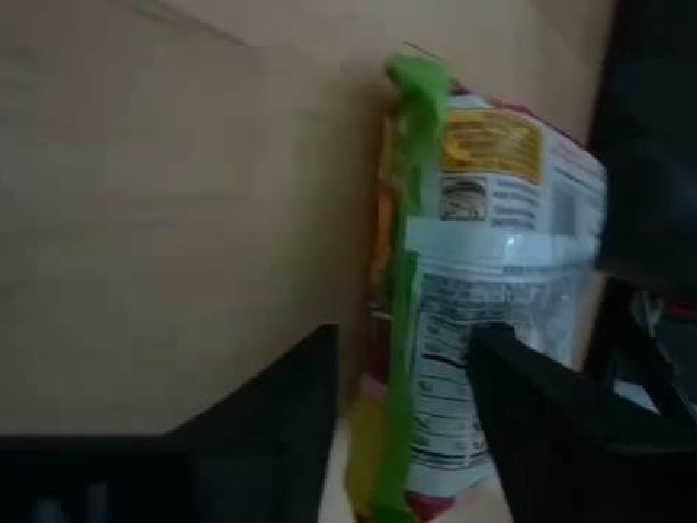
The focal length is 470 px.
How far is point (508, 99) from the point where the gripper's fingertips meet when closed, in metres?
0.097

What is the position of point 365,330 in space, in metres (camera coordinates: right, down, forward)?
(0.005, 0.018, 0.126)

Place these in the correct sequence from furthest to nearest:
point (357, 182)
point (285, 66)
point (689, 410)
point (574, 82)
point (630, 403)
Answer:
point (689, 410), point (574, 82), point (357, 182), point (285, 66), point (630, 403)

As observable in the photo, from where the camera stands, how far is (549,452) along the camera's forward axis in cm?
6.8

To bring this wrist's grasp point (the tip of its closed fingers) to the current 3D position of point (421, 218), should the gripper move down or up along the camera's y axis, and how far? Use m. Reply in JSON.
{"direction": "up", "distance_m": 0.029}

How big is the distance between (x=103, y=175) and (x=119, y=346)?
0.090 ft

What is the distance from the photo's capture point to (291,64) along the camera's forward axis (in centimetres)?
8.7

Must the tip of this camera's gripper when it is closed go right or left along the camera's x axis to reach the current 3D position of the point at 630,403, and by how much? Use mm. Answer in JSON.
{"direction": "right", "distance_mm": 27}

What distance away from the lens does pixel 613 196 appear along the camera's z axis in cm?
24.6

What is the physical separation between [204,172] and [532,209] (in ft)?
0.232

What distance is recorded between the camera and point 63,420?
0.238 ft

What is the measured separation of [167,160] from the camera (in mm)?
75

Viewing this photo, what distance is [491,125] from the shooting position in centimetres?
9.9

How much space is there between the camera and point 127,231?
0.239ft

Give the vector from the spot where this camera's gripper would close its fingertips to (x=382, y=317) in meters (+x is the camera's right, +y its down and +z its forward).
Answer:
(-0.006, -0.007, -0.001)

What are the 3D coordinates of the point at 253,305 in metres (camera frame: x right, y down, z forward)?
(-0.019, 0.009, 0.095)

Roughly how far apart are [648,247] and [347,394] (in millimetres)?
197

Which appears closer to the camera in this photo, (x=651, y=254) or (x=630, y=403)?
(x=630, y=403)

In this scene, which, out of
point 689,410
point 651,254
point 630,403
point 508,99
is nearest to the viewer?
point 630,403

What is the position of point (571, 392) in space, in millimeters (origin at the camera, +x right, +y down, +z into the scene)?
(34, 20, 69)

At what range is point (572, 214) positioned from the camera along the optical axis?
123 mm

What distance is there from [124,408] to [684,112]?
0.263 m

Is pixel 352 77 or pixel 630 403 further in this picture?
pixel 352 77

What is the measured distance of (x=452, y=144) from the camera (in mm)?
97

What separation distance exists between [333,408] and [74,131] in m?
0.068

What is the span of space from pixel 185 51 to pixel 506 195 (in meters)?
0.066

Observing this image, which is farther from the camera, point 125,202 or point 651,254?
point 651,254
